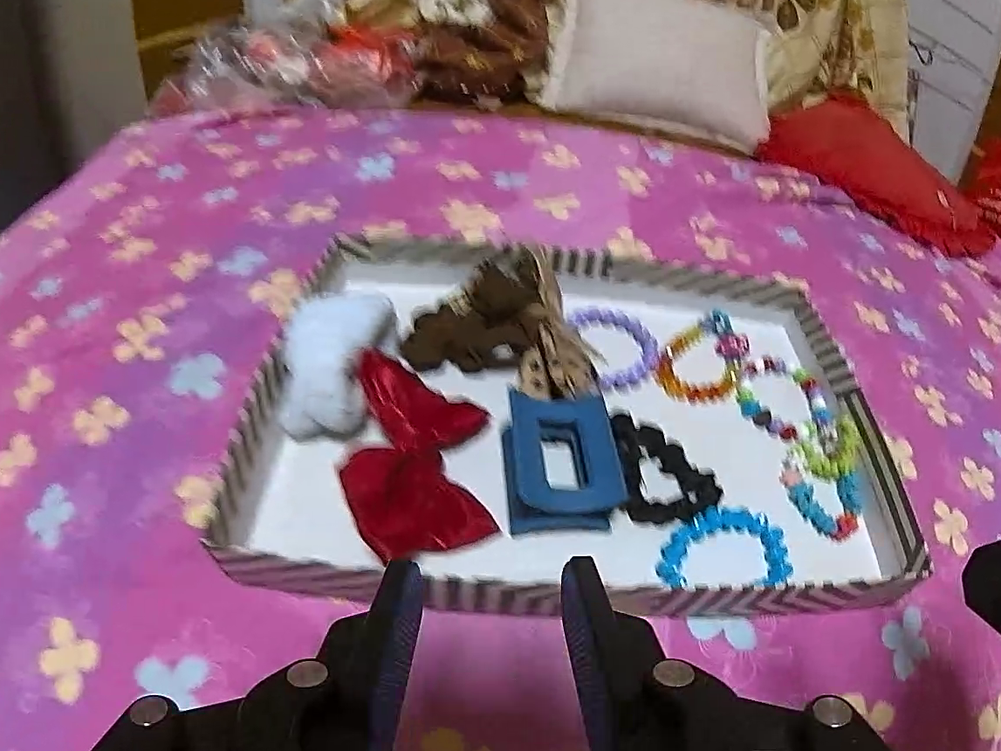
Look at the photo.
(1) To narrow the gap between the red bow at pixel column 403, row 504 and the blue clip at pixel column 578, row 425 by nudging only the blue clip at pixel column 578, row 425, which side of the blue clip at pixel column 578, row 425 do you touch, right or left, in the camera's view?
A. right B. left
Solution: A
(2) Which direction should a lid resting on the blue clip at pixel column 578, row 425 be shifted in the image to cover the red bow at pixel column 403, row 504 instead, right or left?
A. left B. right
Solution: A
